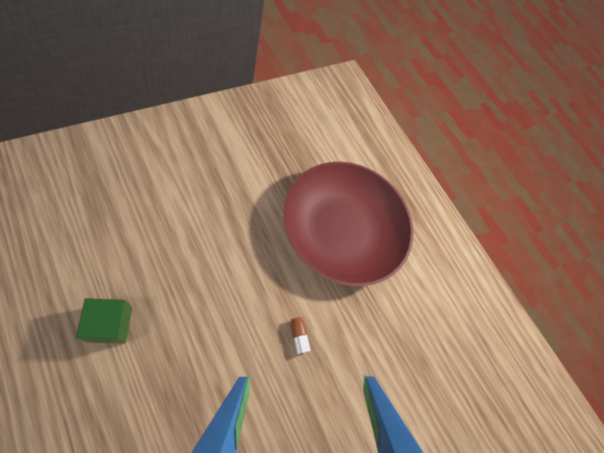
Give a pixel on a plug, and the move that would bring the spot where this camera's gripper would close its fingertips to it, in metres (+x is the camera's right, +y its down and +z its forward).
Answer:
[299, 335], offset (-0.004, 0.041, 0.207)

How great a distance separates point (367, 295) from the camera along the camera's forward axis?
39.9 cm

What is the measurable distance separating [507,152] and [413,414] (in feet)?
5.895

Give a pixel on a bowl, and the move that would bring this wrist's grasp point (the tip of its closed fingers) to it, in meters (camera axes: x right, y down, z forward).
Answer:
(348, 223), offset (0.051, -0.064, 0.278)

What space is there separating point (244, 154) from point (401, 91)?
1611mm

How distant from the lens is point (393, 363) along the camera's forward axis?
37.6 centimetres

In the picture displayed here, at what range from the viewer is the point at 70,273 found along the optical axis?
344 millimetres

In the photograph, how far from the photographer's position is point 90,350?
0.323 metres

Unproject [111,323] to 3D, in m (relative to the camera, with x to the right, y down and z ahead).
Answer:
(-0.155, 0.079, 0.306)

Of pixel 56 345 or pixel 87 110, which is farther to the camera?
pixel 87 110

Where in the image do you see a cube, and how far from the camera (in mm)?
(104, 320), 306 mm

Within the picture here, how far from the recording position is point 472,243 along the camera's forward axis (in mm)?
456

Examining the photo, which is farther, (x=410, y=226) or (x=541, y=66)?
(x=541, y=66)

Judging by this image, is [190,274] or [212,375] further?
[190,274]

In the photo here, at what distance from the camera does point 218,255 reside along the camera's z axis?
1.250 ft

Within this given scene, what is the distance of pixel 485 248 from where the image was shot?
5.140 feet

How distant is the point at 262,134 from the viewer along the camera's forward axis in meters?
0.452

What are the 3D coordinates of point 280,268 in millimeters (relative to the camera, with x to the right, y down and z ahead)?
(-22, 44, 390)

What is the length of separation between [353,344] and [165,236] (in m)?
0.217

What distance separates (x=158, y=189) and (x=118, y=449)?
23.7cm
